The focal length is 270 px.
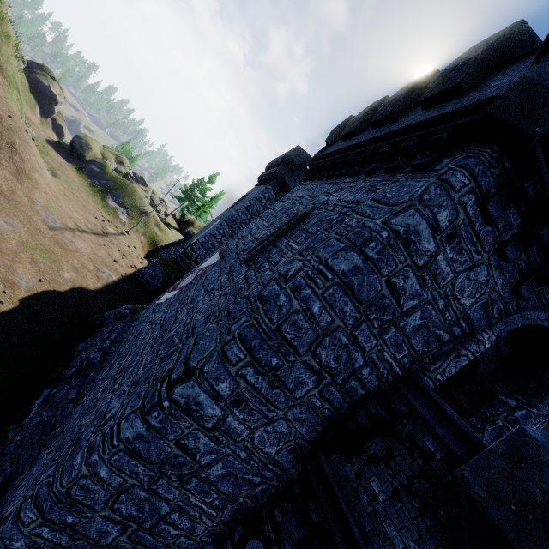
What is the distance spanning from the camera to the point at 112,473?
5102 millimetres

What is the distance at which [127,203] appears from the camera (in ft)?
103

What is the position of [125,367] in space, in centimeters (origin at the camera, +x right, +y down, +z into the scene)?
(-426, 267, 786)

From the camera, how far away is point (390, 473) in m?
4.81

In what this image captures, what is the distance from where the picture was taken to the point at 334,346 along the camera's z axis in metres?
5.18

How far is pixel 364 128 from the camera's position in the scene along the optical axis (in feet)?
35.3

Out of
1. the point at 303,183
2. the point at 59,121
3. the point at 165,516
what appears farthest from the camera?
the point at 59,121

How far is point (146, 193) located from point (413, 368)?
157 ft

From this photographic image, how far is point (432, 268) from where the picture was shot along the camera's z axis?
200 inches

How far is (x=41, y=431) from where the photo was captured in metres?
7.52

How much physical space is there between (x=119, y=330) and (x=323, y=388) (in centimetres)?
1014

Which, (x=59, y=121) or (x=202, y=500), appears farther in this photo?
(x=59, y=121)

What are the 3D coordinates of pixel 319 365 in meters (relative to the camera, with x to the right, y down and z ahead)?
(0.86, 1.75, 5.25)

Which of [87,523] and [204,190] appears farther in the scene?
[204,190]

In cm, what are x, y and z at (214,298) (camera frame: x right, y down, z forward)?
(-166, 66, 766)

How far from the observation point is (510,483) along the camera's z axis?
3.65m

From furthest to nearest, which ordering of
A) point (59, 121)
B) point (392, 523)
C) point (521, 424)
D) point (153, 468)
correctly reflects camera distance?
point (59, 121) > point (521, 424) > point (153, 468) > point (392, 523)

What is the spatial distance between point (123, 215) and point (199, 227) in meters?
26.4

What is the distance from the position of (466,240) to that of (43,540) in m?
9.79

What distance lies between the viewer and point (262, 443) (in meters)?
5.54

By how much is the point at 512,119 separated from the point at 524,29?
3.68 m

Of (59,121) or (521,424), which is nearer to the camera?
(521,424)

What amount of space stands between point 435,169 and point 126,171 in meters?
50.0
